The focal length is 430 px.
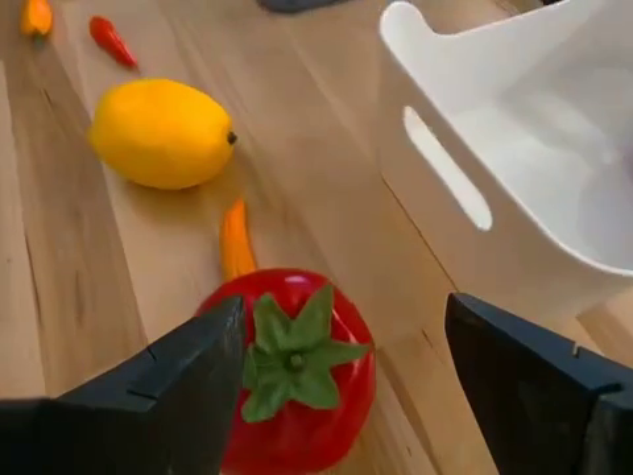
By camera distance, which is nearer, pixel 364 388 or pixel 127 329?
pixel 364 388

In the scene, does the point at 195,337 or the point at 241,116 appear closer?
the point at 195,337

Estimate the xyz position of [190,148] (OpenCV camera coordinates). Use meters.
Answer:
(-0.059, -0.041, 0.199)

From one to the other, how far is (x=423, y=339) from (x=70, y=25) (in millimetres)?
312

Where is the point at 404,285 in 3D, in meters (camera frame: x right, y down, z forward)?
(0.041, 0.022, 0.199)

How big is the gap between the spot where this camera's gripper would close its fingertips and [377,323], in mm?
85

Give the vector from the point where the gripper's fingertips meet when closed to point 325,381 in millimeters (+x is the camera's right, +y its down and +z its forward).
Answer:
(-8, 21, 9)

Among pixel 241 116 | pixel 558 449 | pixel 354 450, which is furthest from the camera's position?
pixel 241 116

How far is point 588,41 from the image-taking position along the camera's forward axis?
9.53 inches

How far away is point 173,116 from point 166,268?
7.1 cm

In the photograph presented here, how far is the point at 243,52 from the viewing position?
282 millimetres

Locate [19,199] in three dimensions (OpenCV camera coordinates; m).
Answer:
(-0.157, -0.020, 0.223)

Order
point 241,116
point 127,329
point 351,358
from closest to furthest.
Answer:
point 351,358, point 127,329, point 241,116

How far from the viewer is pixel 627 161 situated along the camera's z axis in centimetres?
22.8

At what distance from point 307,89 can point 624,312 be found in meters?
0.204

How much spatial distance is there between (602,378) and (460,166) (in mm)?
92

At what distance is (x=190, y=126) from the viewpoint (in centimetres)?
19.7

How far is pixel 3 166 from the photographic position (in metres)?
0.234

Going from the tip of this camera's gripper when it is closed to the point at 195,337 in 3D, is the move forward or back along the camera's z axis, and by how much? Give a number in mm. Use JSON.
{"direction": "back", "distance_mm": 32}

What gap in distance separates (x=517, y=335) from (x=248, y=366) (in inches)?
2.78

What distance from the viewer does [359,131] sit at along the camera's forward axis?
0.247 metres

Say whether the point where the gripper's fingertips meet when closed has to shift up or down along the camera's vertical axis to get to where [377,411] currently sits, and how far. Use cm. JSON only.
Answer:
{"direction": "down", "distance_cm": 5.1}

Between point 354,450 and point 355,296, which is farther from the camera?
point 355,296

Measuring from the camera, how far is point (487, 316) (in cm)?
9.0

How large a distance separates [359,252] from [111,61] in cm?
20.9

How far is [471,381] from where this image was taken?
92 millimetres

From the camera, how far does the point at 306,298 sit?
12.8 cm
